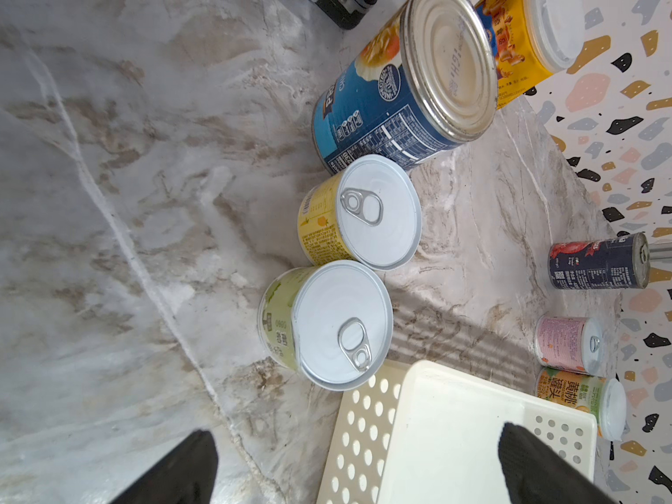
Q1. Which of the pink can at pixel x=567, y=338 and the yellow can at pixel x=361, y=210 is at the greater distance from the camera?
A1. The pink can.

